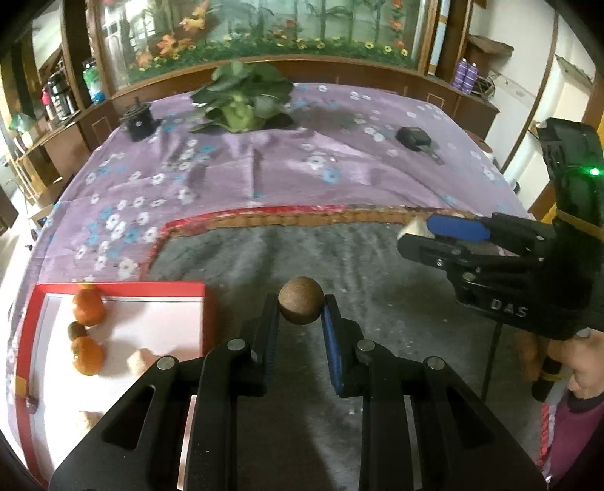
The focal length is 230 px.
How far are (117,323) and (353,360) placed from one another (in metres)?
0.19

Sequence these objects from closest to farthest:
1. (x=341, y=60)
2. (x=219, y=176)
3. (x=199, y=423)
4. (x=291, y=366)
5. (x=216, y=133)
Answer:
1. (x=199, y=423)
2. (x=291, y=366)
3. (x=219, y=176)
4. (x=216, y=133)
5. (x=341, y=60)

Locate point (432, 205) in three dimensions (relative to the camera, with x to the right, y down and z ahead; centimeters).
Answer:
(16.0, -4.9, 24.4)

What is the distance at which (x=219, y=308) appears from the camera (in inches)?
6.59

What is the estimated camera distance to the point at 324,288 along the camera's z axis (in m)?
0.18

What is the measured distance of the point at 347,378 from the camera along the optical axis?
0.219 feet

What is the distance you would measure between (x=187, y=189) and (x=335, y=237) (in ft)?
0.59

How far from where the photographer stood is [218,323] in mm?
159

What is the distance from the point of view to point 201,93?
264 millimetres

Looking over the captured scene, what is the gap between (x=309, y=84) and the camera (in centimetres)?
47.6

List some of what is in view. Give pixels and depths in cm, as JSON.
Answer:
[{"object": "black cup", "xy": [137, 123], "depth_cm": 31.9}, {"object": "leafy green vegetable", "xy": [241, 98], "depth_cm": 28.0}, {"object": "red-rimmed tray", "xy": [120, 297], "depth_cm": 16.0}, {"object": "round brown fruit", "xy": [301, 304], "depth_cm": 10.5}, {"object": "purple flowered cloth", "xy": [264, 159], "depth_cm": 28.5}, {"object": "grey mat", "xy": [377, 272], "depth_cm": 19.3}]

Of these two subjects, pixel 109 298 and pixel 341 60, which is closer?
pixel 109 298

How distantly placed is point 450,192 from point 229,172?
0.30 metres

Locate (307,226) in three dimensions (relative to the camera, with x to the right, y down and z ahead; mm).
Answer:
(7, -18, 214)

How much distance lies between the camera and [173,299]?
0.537 ft

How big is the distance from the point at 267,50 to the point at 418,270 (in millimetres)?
1239

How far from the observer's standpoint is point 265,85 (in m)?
0.28

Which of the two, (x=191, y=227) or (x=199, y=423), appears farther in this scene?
(x=191, y=227)
